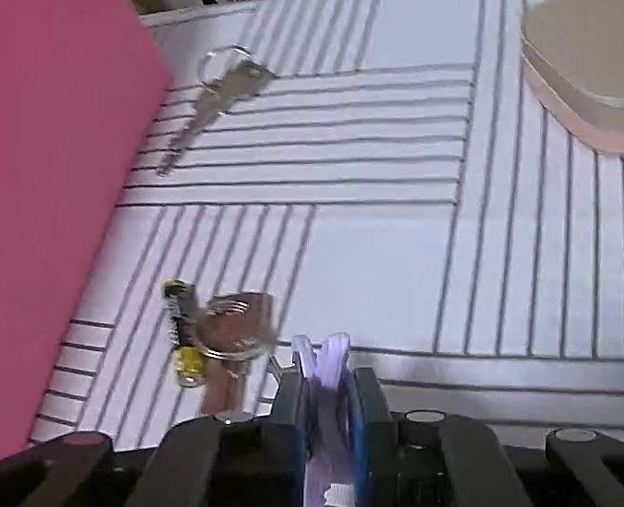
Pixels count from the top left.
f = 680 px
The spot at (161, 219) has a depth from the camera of 294mm.
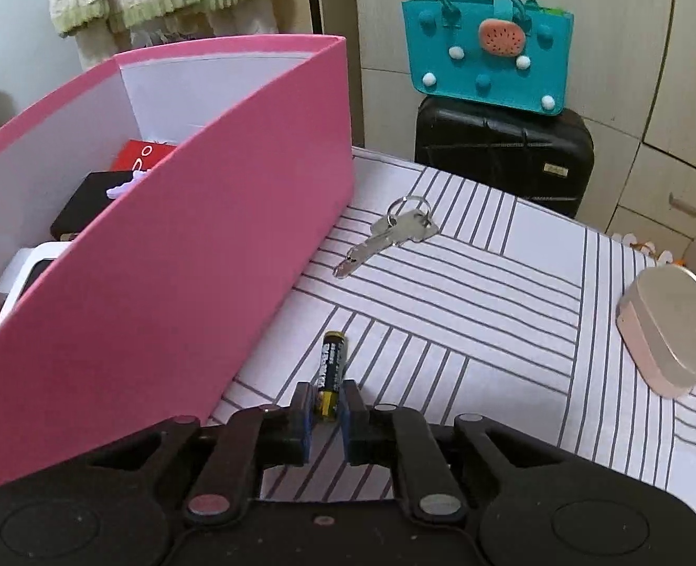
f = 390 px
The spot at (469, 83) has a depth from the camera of 646mm.
